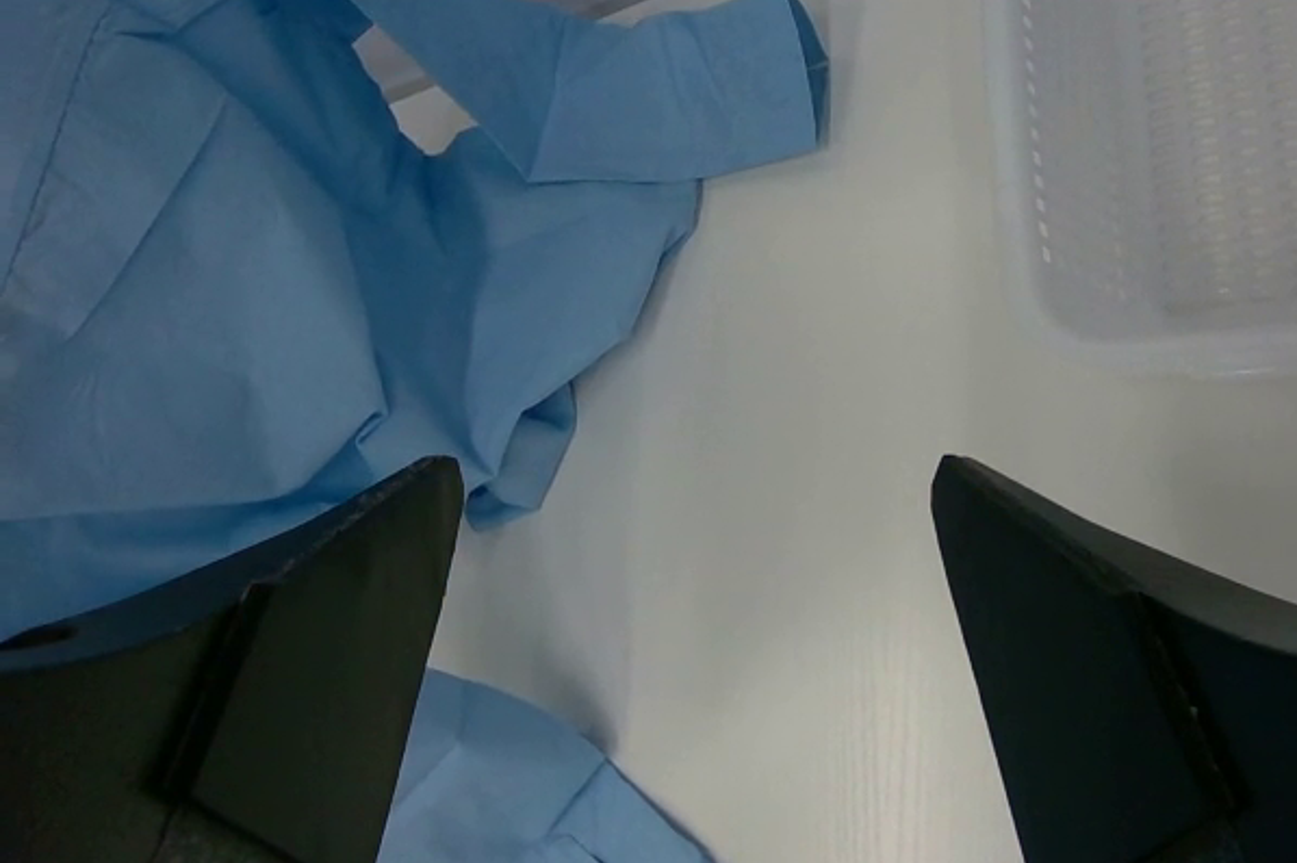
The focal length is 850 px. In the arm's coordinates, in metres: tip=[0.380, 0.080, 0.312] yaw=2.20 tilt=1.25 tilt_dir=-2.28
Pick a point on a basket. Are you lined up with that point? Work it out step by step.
Basket: at (1215, 89)
Where the gripper would land if lowered vertically: (1070, 561)
Error right in the image ~ 0.094 m
Error up in the image ~ 0.210 m
Image right, in the arm's axes = (cos(yaw), sin(yaw)) = (cos(2.20), sin(2.20)) = (-0.589, 0.808)
Image up, in the arm's axes = (-sin(yaw), cos(yaw)) = (-0.808, -0.589)
Move = error right * image right + error up * image up = 0.094 * (-0.589, 0.808) + 0.210 * (-0.808, -0.589) = (-0.225, -0.048) m
Target = tip + move = (0.380, 0.080) + (-0.225, -0.048) = (0.155, 0.032) m
Distance to move = sqrt((-0.225)**2 + (-0.048)**2) = 0.230 m
Lined up (within 0.02 m)? 0.230 >= 0.02, so no
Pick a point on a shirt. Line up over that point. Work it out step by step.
Shirt: at (217, 263)
Where the gripper would land if lowered vertically: (1070, 561)
Error right in the image ~ -0.336 m
Error up in the image ~ 0.150 m
Image right, in the arm's axes = (cos(yaw), sin(yaw)) = (cos(2.20), sin(2.20)) = (-0.589, 0.808)
Image up, in the arm's axes = (-sin(yaw), cos(yaw)) = (-0.808, -0.589)
Move = error right * image right + error up * image up = -0.336 * (-0.589, 0.808) + 0.150 * (-0.808, -0.589) = (0.077, -0.360) m
Target = tip + move = (0.380, 0.080) + (0.077, -0.360) = (0.457, -0.280) m
Distance to move = sqrt(0.077**2 + (-0.360)**2) = 0.368 m
Already lined up (within 0.02 m)? 0.368 >= 0.02, so no
